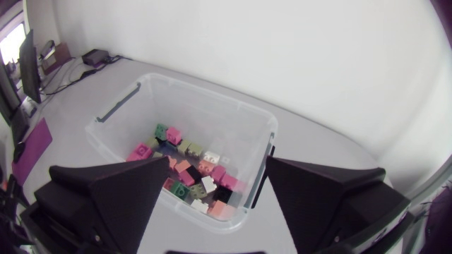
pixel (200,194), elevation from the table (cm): 2.5
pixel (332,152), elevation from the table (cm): 0.0
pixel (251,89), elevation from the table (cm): 2.3
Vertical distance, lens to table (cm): 35.1
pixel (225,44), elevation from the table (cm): 16.1
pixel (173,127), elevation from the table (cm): 5.5
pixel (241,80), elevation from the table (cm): 4.4
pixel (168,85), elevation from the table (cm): 16.7
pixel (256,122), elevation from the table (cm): 15.5
